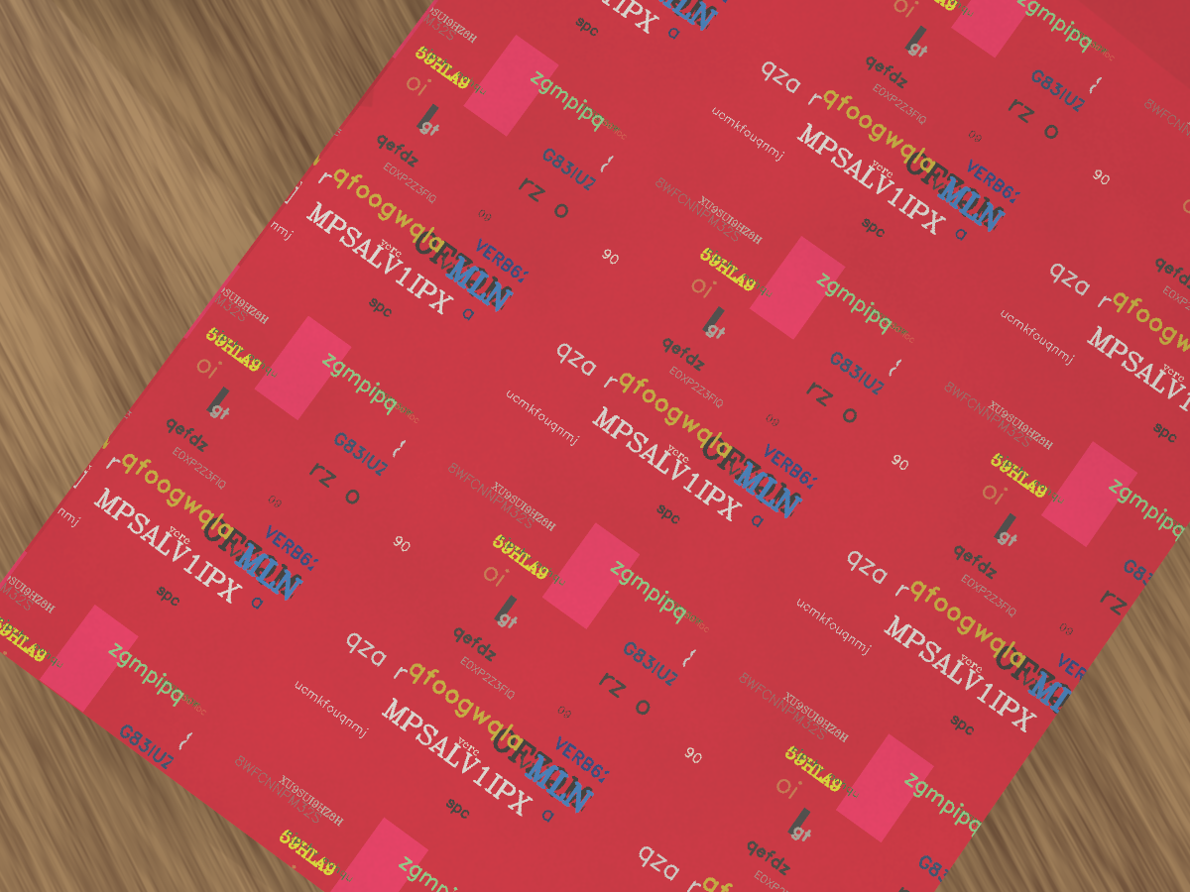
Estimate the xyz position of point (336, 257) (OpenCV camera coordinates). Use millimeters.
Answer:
(-46, -34, 227)

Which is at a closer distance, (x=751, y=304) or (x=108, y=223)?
(x=751, y=304)

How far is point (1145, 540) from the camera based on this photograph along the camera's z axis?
0.736ft

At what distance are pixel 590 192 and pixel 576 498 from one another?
55 mm

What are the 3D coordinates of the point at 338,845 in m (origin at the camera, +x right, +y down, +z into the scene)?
(-0.045, 0.070, 0.221)

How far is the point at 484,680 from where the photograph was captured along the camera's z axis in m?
0.22

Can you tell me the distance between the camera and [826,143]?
0.23 m

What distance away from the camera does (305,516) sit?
0.737 feet

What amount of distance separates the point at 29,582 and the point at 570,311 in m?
0.11

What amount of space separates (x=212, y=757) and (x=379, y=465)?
0.193 feet

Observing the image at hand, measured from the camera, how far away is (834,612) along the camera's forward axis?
0.733ft

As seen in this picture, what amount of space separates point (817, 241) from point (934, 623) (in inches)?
2.80

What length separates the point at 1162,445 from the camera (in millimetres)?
225

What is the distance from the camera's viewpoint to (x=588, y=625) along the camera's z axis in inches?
8.80

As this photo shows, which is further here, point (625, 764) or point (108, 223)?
point (108, 223)

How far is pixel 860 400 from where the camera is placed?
0.23 metres

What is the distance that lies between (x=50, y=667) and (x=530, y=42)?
0.461ft

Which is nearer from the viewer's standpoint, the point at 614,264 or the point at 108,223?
the point at 614,264

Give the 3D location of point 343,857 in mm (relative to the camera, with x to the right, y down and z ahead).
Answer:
(-44, 72, 221)

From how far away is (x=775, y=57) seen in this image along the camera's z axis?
23.0 cm

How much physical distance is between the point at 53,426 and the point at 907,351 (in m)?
0.16
